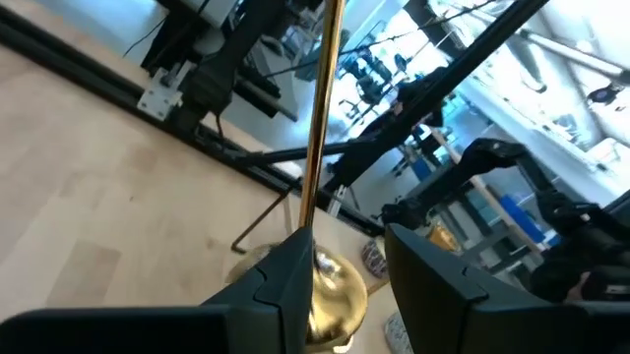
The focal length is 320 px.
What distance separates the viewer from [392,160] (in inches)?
199.29

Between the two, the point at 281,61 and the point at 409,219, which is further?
the point at 281,61

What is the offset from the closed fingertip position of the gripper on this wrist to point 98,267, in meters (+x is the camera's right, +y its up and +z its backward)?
(-0.260, -0.081, -0.251)

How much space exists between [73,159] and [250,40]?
13.04 inches

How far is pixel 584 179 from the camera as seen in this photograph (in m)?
4.408

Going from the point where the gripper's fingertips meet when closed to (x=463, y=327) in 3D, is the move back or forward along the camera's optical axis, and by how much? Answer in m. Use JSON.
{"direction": "back", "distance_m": 0.050}

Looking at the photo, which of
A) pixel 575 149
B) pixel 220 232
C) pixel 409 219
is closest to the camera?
pixel 220 232

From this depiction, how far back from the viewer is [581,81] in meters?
4.331

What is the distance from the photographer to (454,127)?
493.1 centimetres

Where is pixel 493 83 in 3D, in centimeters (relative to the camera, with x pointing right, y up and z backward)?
(270.9, 149.6, -486.1)

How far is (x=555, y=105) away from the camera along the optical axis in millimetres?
4565

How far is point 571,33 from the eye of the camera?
4.051m

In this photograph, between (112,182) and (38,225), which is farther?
(112,182)

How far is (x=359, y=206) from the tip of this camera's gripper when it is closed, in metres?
3.242

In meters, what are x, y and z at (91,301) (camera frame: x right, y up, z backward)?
(-0.239, -0.128, -0.333)

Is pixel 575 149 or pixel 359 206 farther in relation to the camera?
pixel 575 149

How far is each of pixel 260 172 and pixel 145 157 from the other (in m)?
0.256

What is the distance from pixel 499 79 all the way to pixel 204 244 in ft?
17.955

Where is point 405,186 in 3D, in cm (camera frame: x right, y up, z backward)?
(128.7, -9.0, -468.5)

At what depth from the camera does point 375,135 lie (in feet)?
2.323

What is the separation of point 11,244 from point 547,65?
5.744 metres

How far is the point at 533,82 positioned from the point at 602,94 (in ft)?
2.725

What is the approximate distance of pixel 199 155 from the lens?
2.085 ft

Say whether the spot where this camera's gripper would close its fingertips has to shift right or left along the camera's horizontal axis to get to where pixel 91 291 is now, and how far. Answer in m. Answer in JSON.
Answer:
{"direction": "left", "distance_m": 0.254}

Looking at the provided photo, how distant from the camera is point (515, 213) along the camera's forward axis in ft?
11.510

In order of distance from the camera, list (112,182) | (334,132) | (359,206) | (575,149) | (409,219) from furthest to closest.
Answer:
(575,149)
(334,132)
(359,206)
(409,219)
(112,182)

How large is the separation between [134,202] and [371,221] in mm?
645
